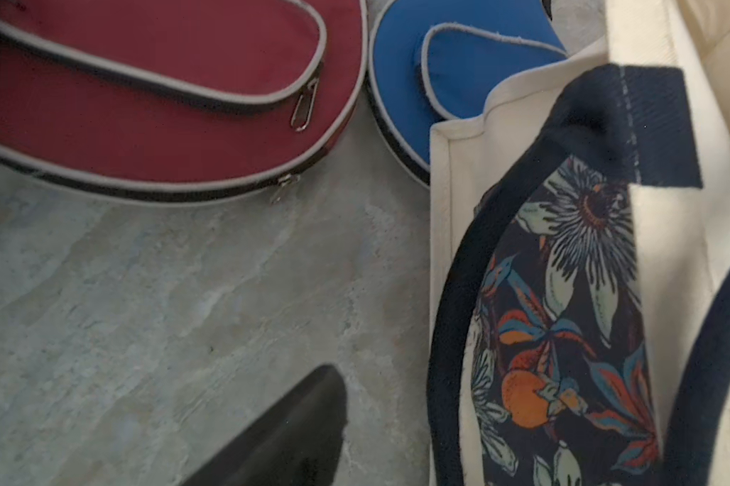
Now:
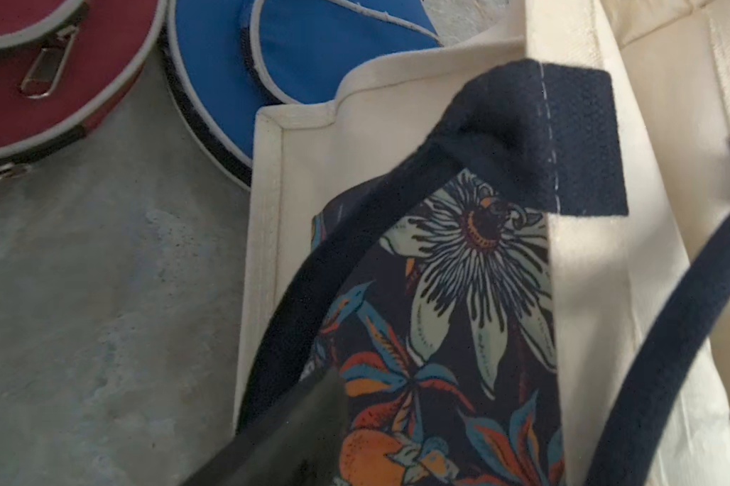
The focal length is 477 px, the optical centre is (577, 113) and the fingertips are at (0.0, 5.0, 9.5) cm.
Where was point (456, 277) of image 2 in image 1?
[577, 250]
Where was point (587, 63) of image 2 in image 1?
[663, 62]
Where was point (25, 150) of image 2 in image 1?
[297, 164]
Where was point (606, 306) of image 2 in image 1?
[682, 265]
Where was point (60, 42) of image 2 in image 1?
[309, 90]
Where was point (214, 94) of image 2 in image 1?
[402, 117]
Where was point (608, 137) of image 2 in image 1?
[682, 122]
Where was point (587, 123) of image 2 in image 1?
[663, 111]
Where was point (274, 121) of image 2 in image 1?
[442, 134]
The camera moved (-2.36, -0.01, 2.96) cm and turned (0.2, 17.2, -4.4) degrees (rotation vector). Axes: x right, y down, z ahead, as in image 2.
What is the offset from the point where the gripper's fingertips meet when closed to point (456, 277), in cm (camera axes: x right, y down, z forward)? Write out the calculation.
Same point in image 1: (577, 250)
Lens distortion: small
With the camera's turn undone = (577, 250) rotated by (-0.2, -17.2, 4.4) degrees = (418, 253)
Parallax in x = 418 − 456 = -38 px
Pixels from centre = 418 − 577 = -159 px
Depth = (focal length × move right − pixels from centre × move ahead) ÷ parallax = (477 × (-2.36) − (-159) × 2.96) ÷ (-38) = (-1125.72 − (-470.64)) ÷ (-38) = -655.08 ÷ (-38) = 17.2 cm
Right of the camera ≈ -4.4 cm
Down from the camera ≈ 5.6 cm
Offset = (right, down, depth) − fingertips = (-4.4, 5.6, 17.2) − (0.0, 5.0, 9.5) = (-4.4, 0.6, 7.7) cm
If I closed now, would that point be between the fingertips? no
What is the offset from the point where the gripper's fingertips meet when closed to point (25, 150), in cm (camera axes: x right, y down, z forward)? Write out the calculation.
Same point in image 1: (297, 164)
Lens distortion: small
With the camera's turn undone = (297, 164) rotated by (-0.2, -17.2, 4.4) degrees = (50, 146)
Parallax in x = 50 − 25 = 25 px
Pixels from centre = 50 − 577 = -527 px
Depth = (focal length × move right − pixels from centre × move ahead) ÷ parallax = (477 × (-2.36) − (-527) × 2.96) ÷ 25 = (-1125.72 − (-1559.92)) ÷ 25 = 434.2 ÷ 25 = 17.4 cm
Right of the camera = (x − centre x) × depth ÷ focal length = (25 − 577) × 17.4 ÷ 477 = -20.1 cm
Down from the camera = (y − centre y) × depth ÷ focal length = (150 − 113) × 17.4 ÷ 477 = 1.3 cm
Offset = (right, down, depth) − fingertips = (-20.1, 1.3, 17.4) − (0.0, 5.0, 9.5) = (-20.1, -3.7, 7.9) cm
If I closed now, would that point be between the fingertips? no
